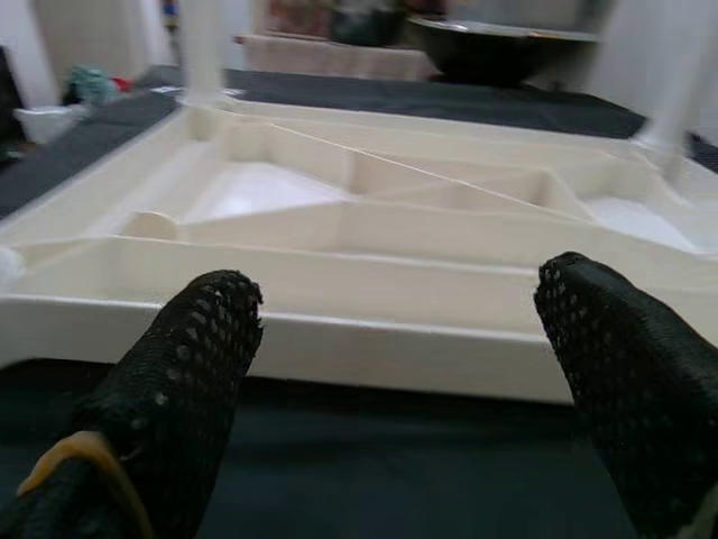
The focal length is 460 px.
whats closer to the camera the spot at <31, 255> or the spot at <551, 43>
spot at <31, 255>
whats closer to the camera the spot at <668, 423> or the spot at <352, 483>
spot at <668, 423>
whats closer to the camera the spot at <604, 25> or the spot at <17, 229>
spot at <17, 229>
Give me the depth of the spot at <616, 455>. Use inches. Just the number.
2.9
